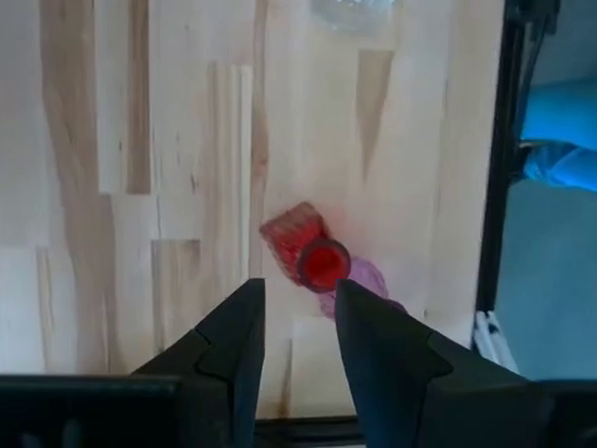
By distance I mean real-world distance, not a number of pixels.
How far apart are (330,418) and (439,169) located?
0.267 m

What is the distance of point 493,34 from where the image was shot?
38.1 cm

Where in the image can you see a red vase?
[304, 243]

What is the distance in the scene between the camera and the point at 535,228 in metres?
1.390

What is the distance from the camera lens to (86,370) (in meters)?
0.358

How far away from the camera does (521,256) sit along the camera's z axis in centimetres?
139.5

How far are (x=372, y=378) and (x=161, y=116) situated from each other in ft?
1.040

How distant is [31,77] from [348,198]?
29.2 centimetres

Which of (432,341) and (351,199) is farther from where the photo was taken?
(351,199)

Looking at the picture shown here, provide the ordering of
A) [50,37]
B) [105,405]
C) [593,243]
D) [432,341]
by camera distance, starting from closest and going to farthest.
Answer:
[105,405] → [432,341] → [50,37] → [593,243]

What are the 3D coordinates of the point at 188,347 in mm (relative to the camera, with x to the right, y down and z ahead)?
(-18, 21, 65)

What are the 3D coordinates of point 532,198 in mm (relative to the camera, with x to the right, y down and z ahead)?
(764, -83, 1371)

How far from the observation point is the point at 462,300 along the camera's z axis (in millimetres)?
414

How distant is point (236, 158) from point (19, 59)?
0.196 meters

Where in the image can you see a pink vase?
[366, 280]

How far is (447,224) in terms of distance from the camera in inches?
15.75

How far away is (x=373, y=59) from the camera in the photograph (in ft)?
1.200

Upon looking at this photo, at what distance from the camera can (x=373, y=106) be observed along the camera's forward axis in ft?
1.219

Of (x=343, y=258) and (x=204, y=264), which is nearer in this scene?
(x=343, y=258)
